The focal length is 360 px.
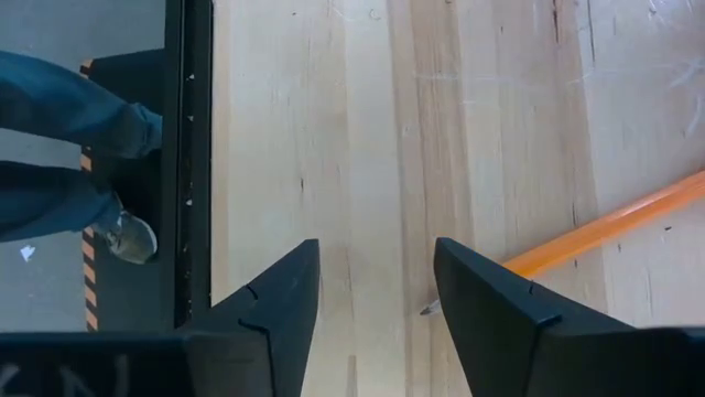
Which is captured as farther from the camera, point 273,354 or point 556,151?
point 556,151

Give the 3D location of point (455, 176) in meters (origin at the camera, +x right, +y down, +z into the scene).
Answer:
(0.038, -0.008, 0.132)

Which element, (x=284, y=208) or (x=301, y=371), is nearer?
(x=301, y=371)

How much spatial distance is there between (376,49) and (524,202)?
8.0 centimetres

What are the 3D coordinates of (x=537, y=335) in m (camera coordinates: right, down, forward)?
(0.031, 0.023, 0.060)

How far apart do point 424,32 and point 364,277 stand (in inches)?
3.79

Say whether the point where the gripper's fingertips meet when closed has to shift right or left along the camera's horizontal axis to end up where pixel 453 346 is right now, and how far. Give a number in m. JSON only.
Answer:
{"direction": "right", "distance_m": 0.025}

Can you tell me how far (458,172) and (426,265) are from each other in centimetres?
3.6

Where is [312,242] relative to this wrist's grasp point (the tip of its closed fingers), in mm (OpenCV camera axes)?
(-22, -6, -7)

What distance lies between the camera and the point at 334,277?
0.13m

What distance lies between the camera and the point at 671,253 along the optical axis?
4.84 inches

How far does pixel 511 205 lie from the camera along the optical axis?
0.423 feet

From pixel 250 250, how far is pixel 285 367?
72 millimetres

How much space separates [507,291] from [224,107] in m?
0.12

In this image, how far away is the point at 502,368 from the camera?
0.07m

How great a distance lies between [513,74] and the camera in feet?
0.44

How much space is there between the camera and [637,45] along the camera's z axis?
0.13 meters

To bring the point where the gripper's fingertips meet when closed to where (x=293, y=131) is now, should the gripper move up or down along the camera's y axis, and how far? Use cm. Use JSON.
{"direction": "up", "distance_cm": 4.4}

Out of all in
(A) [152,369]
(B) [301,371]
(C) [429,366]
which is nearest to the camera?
(A) [152,369]

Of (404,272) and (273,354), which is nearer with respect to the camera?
(273,354)

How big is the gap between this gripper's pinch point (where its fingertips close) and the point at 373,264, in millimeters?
22

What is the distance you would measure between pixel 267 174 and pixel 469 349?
3.61 inches

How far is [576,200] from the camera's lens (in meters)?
0.13

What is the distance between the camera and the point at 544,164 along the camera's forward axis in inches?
5.10

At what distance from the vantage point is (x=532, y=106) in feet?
0.43

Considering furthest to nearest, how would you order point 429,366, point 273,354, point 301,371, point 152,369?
point 429,366 > point 301,371 > point 273,354 > point 152,369

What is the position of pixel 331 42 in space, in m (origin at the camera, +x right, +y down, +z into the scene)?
(-0.008, -0.062, 0.141)
